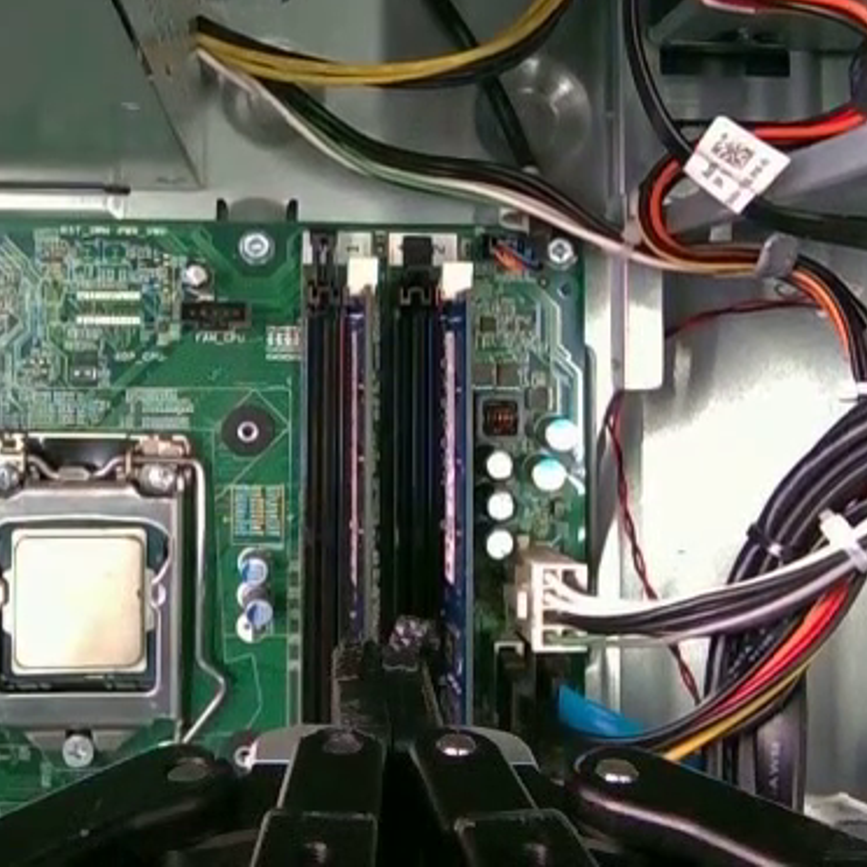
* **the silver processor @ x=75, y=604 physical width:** 0.031 metres.
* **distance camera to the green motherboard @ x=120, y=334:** 0.218 metres.
